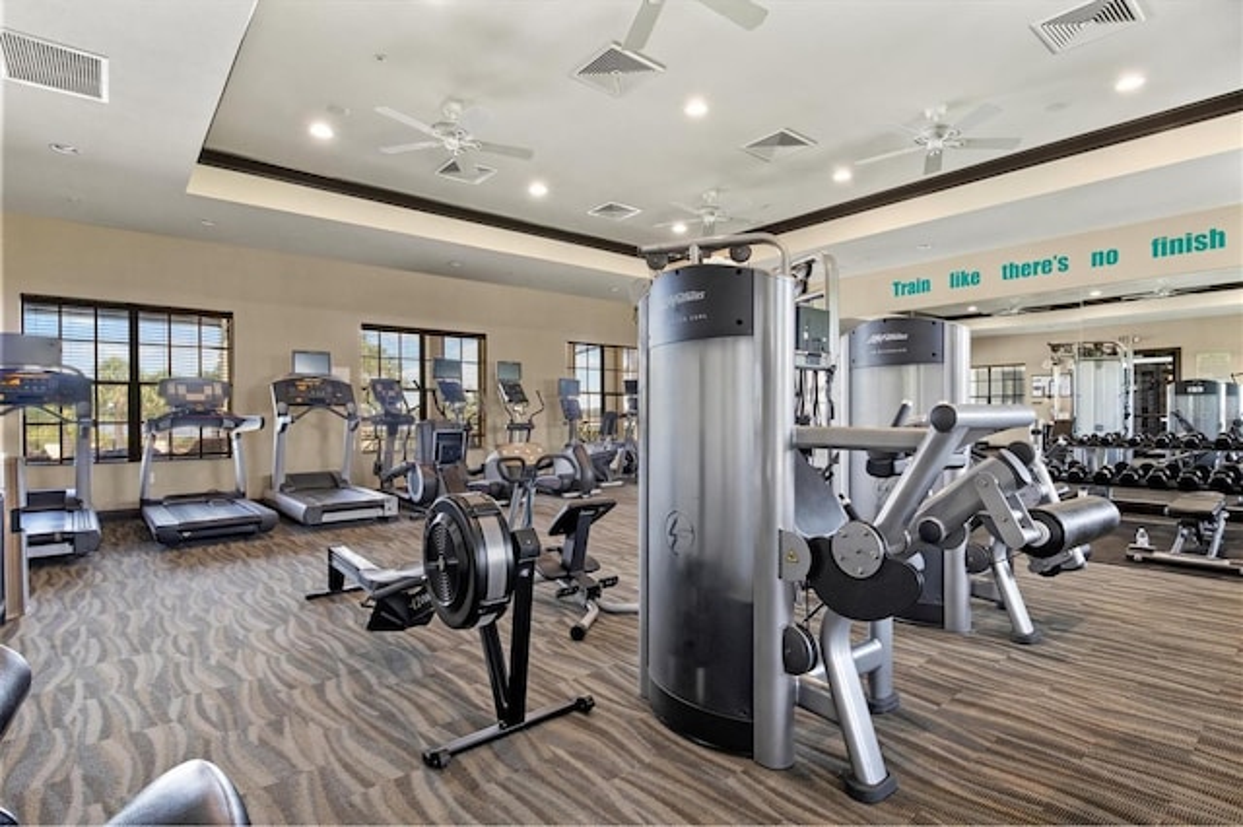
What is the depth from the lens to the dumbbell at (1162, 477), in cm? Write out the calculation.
Edges: (1145, 476), (1179, 476)
Real size across the line of sight ~ 30.1 cm
Size in the image = 1179 - 1145 = 34 px
Focal length ~ 650 px
Distance = focal length * real size / size in the image = 650 * 30.1 / 34 = 575.4 cm
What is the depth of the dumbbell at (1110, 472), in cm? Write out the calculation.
Edges: (1092, 482), (1135, 478)
Real size across the line of sight ~ 40.6 cm
Size in the image = sqrt((1135 - 1092)**2 + (482 - 478)**2) = 43 px
Distance = focal length * real size / size in the image = 650 * 40.6 / 43 = 613.7 cm
